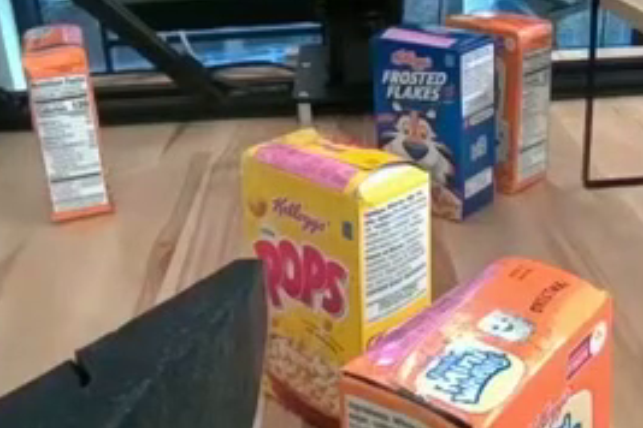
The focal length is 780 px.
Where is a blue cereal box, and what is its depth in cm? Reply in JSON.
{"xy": [432, 61], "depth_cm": 49.9}
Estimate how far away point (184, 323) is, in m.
0.08
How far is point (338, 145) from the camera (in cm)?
32.4
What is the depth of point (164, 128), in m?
0.73
